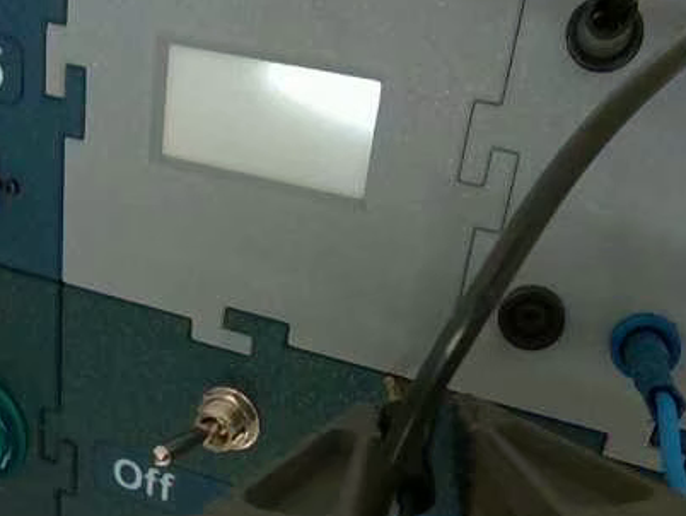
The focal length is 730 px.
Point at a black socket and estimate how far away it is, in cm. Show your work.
Position in the image: (533, 311)
Opposite edges: (530, 286), (530, 349)
Size in pixels = 349 − 286 = 63 px
Physical size ≈ 1.4 cm
Distance from the camera = focal length × physical size / size in pixels = 730 × 1.4 / 63 = 16.2 cm
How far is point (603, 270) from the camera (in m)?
0.147
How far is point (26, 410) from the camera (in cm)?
20.1
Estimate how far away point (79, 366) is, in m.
0.191
